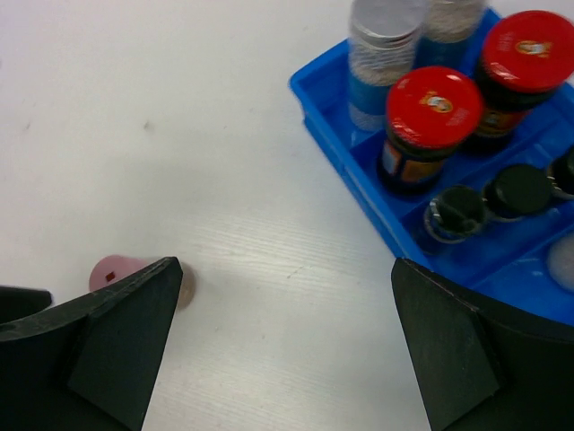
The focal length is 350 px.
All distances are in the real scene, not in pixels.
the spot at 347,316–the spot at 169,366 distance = 7.9 in
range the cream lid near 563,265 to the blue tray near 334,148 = 9.0 in
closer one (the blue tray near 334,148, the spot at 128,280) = the spot at 128,280
